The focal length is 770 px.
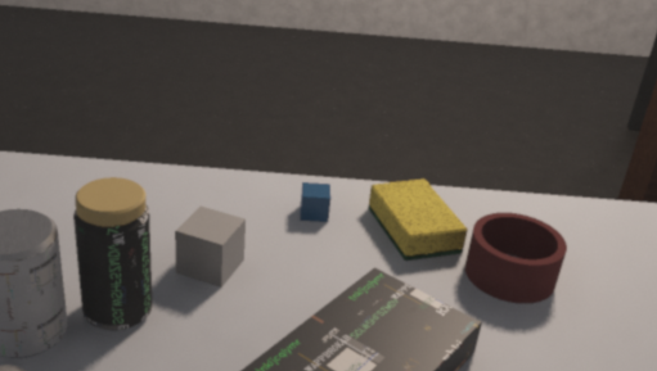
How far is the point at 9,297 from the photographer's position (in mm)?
610

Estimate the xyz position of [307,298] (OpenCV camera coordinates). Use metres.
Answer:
(-0.020, 0.111, 0.756)

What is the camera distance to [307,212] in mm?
866

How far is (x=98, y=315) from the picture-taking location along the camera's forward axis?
67.4cm

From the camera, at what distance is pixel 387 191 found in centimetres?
87.9

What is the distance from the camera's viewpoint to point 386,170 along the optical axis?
2788 mm

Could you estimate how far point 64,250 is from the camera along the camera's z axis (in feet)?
2.568

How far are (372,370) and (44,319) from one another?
277 millimetres

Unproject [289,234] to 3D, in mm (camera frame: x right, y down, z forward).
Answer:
(-42, 54, 847)

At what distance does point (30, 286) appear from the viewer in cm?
61.3

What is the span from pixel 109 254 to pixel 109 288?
1.41 inches

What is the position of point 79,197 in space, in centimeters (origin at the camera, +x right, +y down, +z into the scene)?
(-20.9, 1.0, 63.7)

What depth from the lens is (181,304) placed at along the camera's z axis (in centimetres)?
72.9

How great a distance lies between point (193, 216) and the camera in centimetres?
76.7
